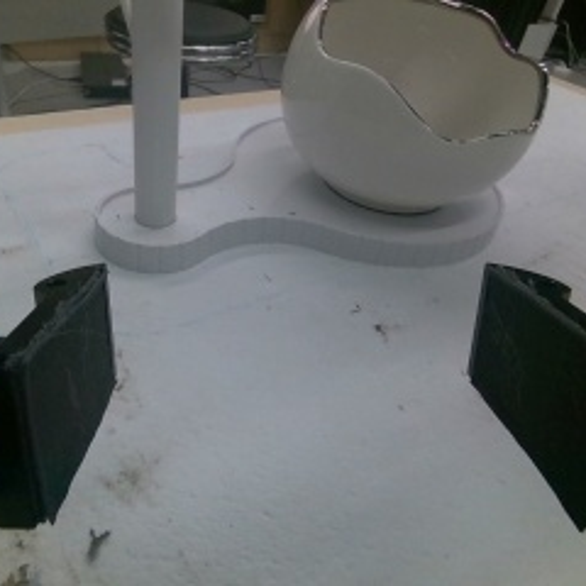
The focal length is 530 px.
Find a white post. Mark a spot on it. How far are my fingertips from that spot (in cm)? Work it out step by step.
Where the fingertips would meet: pixel (292, 328), depth ≈ 11.4 cm
White post: pixel (150, 155), depth ≈ 23.8 cm
Ahead = object depth - fingertip depth = 23.8 - 11.4 = 12.4 cm
Right of the fingertips ≈ -5.3 cm
Down from the fingertips ≈ -6.9 cm
Straight-line distance = sqrt(ahead^2 + right^2 + down^2) = sqrt(12.4^2 + (-5.3)^2 + (-6.9)^2) = 15.1 cm
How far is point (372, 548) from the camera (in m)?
0.162
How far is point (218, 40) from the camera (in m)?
1.035
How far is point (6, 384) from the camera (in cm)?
7.1
